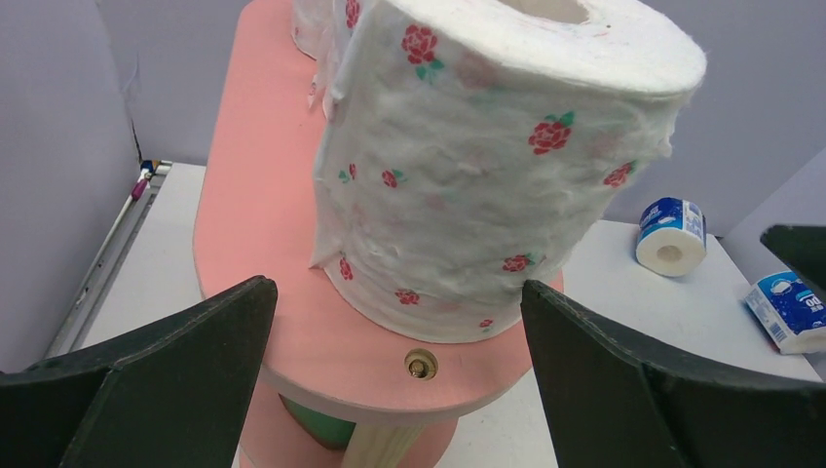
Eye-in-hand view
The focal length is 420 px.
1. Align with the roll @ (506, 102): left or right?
Hmm, right.
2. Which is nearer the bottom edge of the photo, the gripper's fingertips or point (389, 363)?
Point (389, 363) is nearer the bottom of the photo than the gripper's fingertips.
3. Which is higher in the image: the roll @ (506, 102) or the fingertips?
In the image, the roll @ (506, 102) appears higher than the fingertips.
